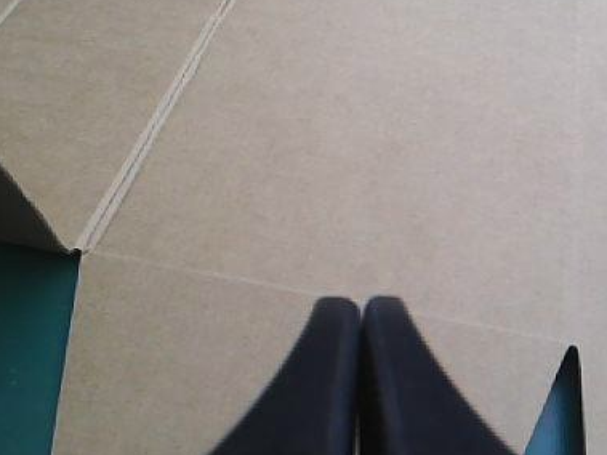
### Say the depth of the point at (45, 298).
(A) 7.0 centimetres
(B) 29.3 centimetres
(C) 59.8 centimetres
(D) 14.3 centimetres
(B) 29.3 centimetres

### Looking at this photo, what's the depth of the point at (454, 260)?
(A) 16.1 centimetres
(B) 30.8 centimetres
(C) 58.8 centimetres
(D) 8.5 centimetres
(B) 30.8 centimetres

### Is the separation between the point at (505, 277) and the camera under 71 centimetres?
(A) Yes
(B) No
(A) Yes

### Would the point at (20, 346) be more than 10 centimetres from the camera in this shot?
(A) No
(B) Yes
(B) Yes

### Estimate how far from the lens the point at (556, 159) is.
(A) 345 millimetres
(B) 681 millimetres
(A) 345 millimetres

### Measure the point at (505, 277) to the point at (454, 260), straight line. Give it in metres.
0.020 metres

